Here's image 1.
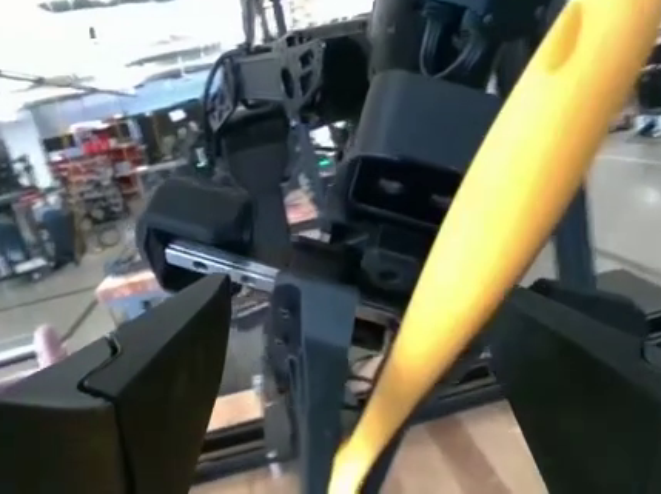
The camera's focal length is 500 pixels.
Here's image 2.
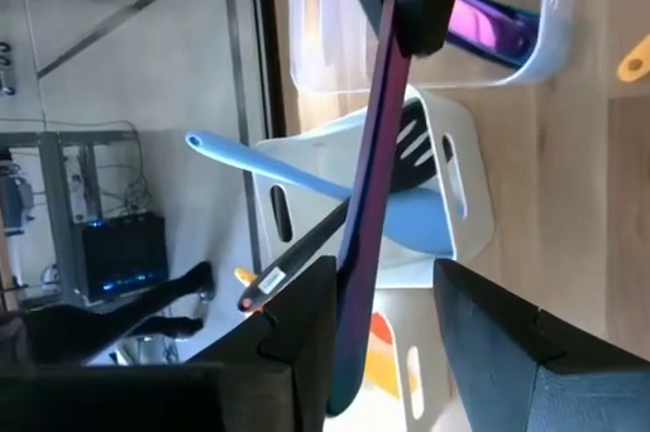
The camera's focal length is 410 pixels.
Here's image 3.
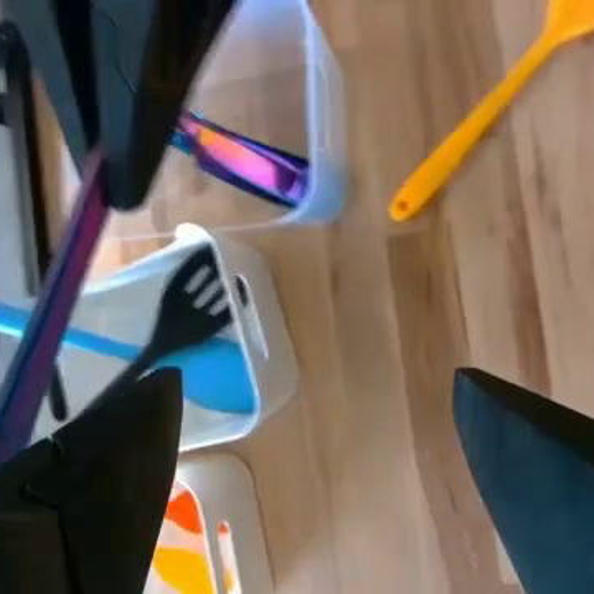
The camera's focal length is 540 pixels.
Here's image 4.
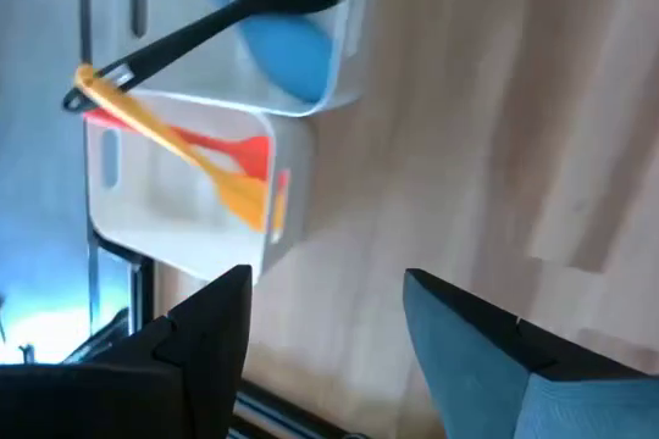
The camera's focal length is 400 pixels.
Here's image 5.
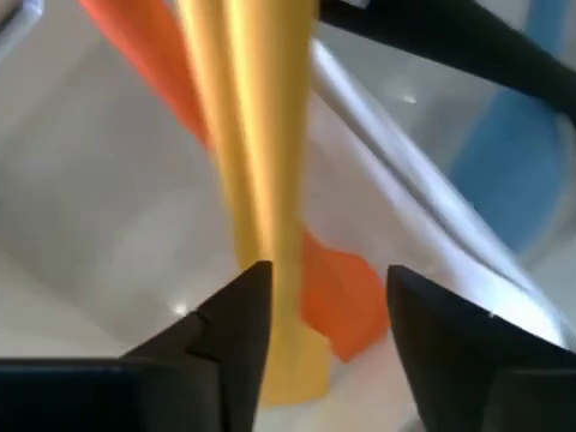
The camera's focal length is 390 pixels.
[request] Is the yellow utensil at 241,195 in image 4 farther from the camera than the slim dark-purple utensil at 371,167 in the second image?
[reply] Yes
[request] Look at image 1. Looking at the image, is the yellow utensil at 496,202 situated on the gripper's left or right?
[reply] Right
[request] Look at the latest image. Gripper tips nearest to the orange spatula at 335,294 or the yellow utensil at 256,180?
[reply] The yellow utensil
